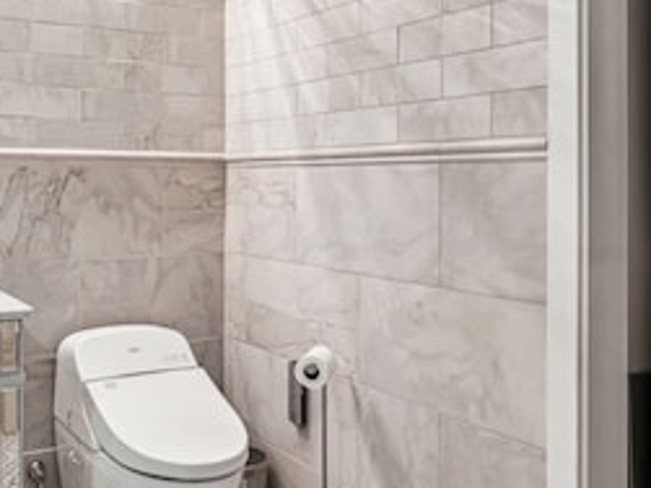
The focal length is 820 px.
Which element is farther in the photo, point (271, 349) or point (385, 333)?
point (271, 349)

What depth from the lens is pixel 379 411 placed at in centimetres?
231

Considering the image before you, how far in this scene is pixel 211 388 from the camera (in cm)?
253

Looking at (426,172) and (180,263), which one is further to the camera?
(180,263)

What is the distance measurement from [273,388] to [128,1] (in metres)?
1.40

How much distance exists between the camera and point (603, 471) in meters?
1.78

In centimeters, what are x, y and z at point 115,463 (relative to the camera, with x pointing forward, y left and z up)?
(219, 57, -58)

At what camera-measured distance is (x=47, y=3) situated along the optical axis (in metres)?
2.54

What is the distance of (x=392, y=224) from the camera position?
7.34 feet

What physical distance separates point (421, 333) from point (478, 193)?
412 millimetres

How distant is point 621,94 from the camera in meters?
1.73

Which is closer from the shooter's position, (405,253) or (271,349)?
(405,253)

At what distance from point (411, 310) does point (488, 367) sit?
28 centimetres

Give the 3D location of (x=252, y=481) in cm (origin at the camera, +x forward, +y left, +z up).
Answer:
(270, 25, -76)

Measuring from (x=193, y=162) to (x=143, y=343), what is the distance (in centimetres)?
68

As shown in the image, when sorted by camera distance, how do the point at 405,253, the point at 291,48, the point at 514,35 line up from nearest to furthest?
the point at 514,35 → the point at 405,253 → the point at 291,48

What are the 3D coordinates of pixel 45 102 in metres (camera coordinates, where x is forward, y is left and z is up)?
(2.56, 0.93, 0.46)

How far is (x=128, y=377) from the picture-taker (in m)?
2.48

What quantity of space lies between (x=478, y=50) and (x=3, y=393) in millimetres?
1459

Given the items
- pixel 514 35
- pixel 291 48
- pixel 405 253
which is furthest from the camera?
pixel 291 48

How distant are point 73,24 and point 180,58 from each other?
41cm

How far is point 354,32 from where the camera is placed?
233 centimetres

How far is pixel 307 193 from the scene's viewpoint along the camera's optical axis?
2552mm
